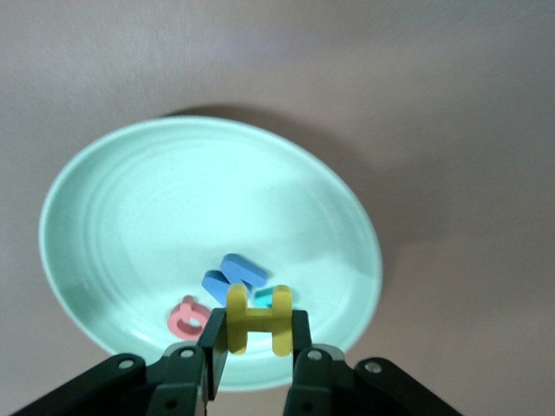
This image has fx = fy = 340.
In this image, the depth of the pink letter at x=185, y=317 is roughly 23.5cm.
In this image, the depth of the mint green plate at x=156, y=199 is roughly 20.0cm.
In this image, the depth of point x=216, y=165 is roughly 18.7cm.
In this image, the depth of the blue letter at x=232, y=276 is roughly 21.4cm.
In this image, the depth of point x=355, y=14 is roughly 15.4cm.
